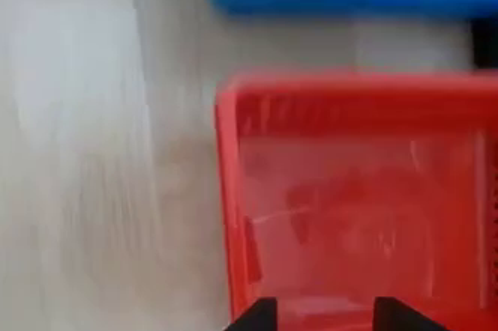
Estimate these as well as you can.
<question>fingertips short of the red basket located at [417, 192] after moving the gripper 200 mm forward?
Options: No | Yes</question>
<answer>No</answer>
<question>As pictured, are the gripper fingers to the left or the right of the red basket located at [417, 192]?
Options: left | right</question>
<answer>left</answer>
